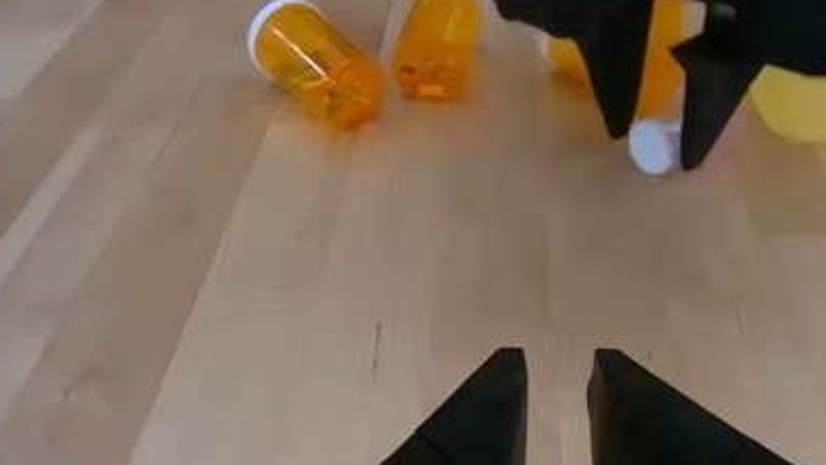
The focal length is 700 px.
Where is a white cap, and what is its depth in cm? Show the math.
Pixel: (654, 134)
Opposite edges: (653, 119), (653, 175)
Apparent size = 175 - 119 = 56 px
True size ~ 2.7 cm
Depth = focal length * true size / apparent size = 700 * 2.7 / 56 = 33.8 cm
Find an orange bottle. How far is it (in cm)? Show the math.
Pixel: (306, 54)
Opposite edges: (258, 12), (374, 115)
Apparent size = sqrt((374 - 258)**2 + (115 - 12)**2) = 155 px
True size ~ 8.0 cm
Depth = focal length * true size / apparent size = 700 * 8.0 / 155 = 36.1 cm
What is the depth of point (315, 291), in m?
0.281
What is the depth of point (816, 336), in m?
0.273
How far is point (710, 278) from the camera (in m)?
0.294
